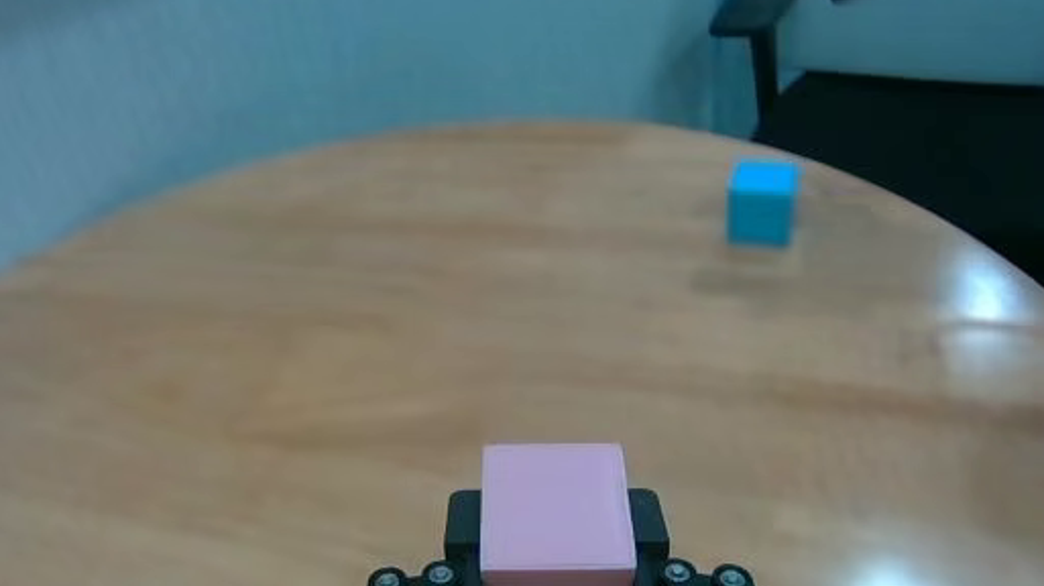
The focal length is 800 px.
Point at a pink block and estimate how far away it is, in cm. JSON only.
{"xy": [556, 505], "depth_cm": 16.1}
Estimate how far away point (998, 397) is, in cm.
28.9
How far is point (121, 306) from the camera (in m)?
0.425
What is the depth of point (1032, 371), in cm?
29.7
